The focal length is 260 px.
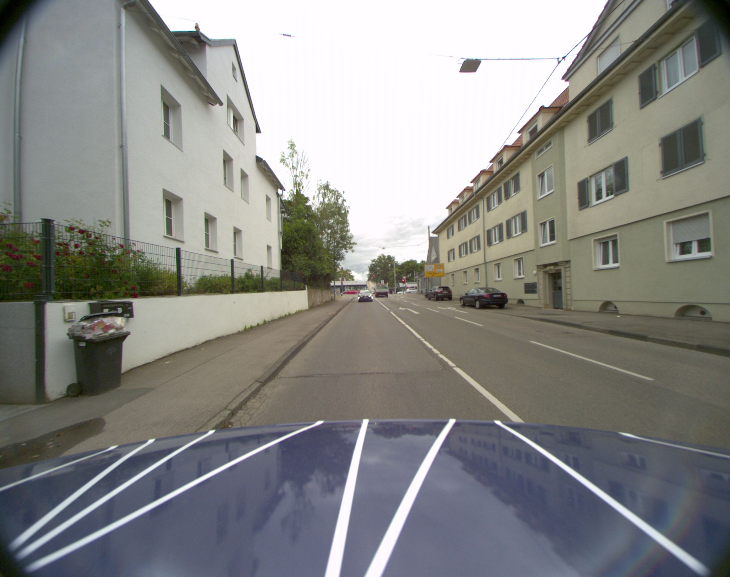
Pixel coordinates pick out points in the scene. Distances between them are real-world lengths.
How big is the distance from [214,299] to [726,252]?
1546 centimetres

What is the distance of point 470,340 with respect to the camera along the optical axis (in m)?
8.37

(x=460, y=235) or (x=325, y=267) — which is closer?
(x=325, y=267)

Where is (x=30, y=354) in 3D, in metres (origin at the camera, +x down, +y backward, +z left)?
(0.83, -3.39, 4.44)

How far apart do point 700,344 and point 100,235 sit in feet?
46.9

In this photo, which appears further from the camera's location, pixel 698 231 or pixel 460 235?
pixel 460 235

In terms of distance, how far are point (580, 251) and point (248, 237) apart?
1634 centimetres

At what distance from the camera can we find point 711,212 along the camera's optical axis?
7.84 m

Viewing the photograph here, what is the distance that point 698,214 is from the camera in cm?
815

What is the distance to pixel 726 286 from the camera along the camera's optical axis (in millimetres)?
7599

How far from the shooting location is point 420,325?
1174 cm

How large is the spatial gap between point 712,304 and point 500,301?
8485 millimetres

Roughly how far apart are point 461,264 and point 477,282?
3999mm

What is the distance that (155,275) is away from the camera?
6.39m

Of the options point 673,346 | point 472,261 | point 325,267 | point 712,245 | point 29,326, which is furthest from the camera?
point 472,261

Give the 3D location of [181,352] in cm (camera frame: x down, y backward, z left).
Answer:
(144, -602, 434)

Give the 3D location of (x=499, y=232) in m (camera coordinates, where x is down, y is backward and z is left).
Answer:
(-4.74, -20.51, -10.62)

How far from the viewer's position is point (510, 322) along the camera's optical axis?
1245cm

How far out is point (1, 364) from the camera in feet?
11.2

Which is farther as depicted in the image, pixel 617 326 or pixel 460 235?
pixel 460 235

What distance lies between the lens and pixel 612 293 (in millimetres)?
11091

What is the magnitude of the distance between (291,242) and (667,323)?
21.2 metres

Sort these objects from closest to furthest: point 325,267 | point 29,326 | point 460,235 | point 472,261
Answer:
point 29,326 → point 325,267 → point 472,261 → point 460,235
